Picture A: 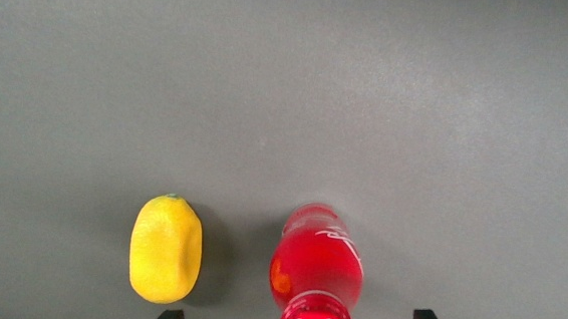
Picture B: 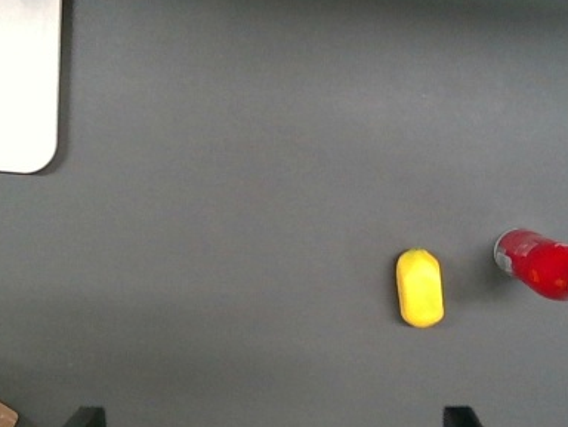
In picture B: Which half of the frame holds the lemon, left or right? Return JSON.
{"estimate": "right"}

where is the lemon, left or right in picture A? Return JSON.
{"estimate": "left"}

